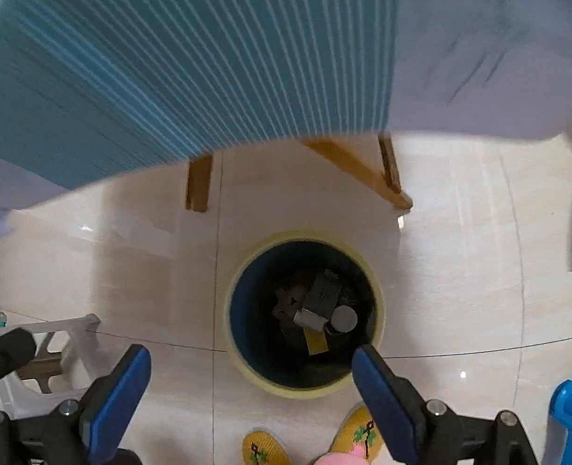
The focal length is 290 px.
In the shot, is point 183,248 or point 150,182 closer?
point 183,248

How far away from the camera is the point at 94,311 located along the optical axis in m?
0.746

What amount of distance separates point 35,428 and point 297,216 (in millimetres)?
639

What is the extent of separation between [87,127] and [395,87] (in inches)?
5.54

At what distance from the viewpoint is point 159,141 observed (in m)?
0.136

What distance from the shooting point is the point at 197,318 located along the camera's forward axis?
0.663 meters

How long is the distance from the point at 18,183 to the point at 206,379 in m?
0.623

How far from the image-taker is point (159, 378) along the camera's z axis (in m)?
0.645

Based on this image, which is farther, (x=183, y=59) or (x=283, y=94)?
(x=283, y=94)

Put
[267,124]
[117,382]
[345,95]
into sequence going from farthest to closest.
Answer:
[267,124], [345,95], [117,382]

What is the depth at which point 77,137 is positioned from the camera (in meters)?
0.116

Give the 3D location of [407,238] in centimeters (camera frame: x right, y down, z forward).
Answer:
(27.0, 0.8, 59.9)

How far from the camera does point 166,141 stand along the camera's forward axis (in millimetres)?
137

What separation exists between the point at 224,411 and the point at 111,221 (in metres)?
0.674

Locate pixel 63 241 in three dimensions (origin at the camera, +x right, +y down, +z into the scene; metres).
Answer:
(-0.838, 0.008, 0.855)

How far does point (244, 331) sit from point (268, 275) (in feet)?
0.360

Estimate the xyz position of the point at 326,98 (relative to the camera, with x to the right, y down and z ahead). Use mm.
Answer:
(18, -57, 112)

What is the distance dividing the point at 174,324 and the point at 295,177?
482 mm

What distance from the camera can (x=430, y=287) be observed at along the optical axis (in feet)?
1.840

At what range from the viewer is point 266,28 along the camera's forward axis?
0.248ft

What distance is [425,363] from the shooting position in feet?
1.707

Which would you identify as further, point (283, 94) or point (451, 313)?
point (451, 313)

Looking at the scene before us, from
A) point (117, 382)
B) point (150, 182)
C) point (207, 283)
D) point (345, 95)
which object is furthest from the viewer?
point (150, 182)
